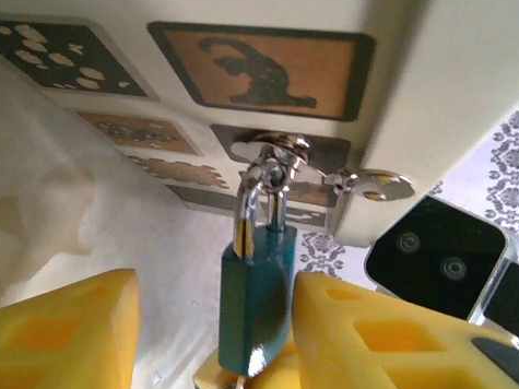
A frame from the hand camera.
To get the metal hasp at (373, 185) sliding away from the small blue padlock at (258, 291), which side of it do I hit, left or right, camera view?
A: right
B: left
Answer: B
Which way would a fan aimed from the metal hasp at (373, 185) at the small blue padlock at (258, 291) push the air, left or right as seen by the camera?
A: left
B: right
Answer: A
